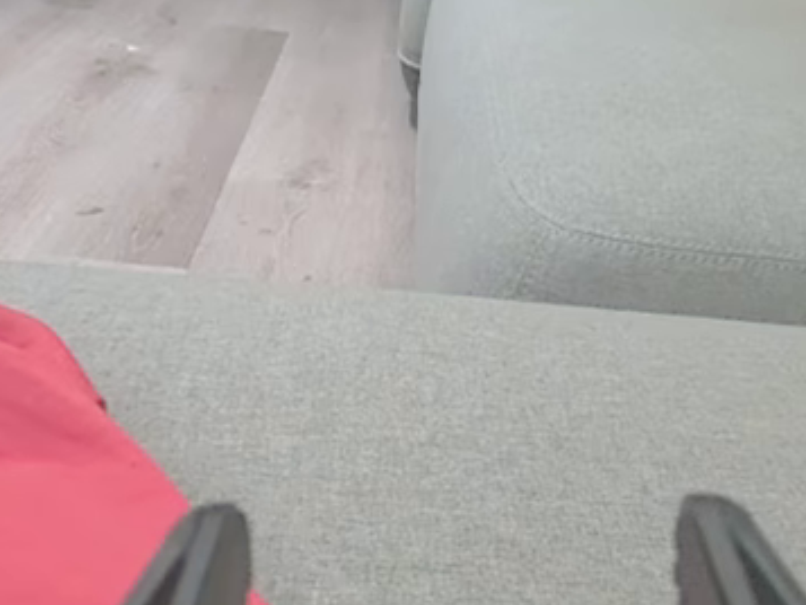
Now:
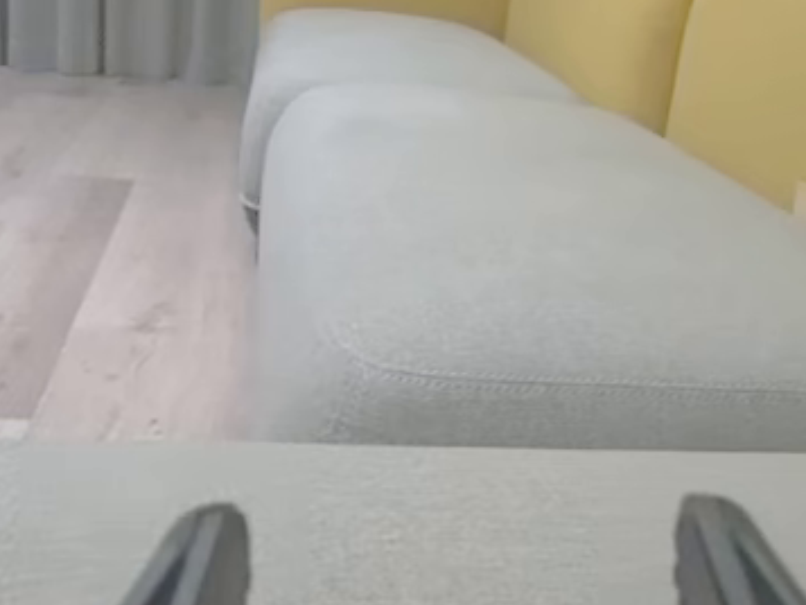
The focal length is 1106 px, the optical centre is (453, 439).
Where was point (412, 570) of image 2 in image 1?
[639, 434]
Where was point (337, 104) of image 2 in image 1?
out of view
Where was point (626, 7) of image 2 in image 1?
out of view
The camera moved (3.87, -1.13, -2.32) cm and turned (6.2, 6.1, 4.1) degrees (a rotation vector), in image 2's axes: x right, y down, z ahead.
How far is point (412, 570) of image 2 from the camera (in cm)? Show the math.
In image 1: (639, 434)
Lens distortion: small
Without the rotation = (639, 434) rotated by (-6.2, -6.1, -4.1) degrees = (524, 544)
Disparity in x = 524 - 412 = 112 px
Pixels from centre = 524 - 453 = 71 px
Depth = (focal length × move right - pixels from centre × move ahead) / disparity = (1106 × 3.87 - 71 × (-2.32)) / 112 = (4280.22 - (-164.72)) / 112 = 4444.94 / 112 = 39.7 cm
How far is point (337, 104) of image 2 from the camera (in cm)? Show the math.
In image 1: out of view, so can't triangulate
Estimated depth ≈ 145.1 cm
